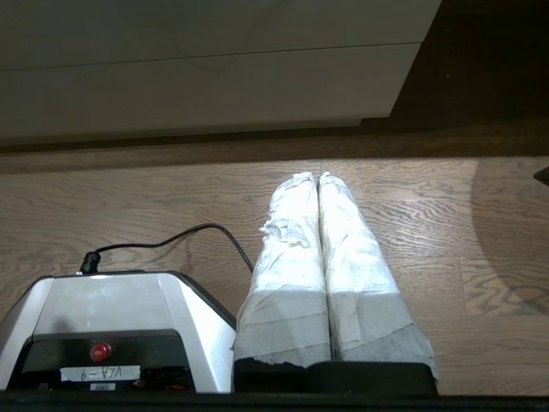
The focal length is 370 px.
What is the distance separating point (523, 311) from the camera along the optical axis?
30.38 inches

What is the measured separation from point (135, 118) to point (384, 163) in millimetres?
577

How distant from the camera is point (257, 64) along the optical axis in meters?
0.609

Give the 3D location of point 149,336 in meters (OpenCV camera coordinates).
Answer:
(-0.199, 0.208, 0.587)

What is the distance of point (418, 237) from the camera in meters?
0.828

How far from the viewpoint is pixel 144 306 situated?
1.953 ft

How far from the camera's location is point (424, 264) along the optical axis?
81.3 cm

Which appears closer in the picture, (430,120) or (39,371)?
(39,371)

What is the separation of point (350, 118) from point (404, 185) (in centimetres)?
20.3

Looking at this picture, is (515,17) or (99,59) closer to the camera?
(99,59)

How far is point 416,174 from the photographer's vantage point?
0.863 metres

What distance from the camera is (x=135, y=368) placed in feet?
1.906

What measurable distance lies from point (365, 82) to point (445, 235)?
398 mm

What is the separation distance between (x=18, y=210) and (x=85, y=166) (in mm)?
200

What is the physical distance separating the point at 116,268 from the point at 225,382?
454 millimetres

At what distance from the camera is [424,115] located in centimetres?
89.6

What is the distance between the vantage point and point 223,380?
559mm

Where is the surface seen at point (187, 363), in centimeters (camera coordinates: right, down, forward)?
(-13.5, 24.5, 57.3)

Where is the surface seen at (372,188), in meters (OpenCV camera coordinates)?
(0.231, -0.042, 0.866)

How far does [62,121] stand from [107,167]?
16.4cm

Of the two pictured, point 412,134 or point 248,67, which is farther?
point 412,134
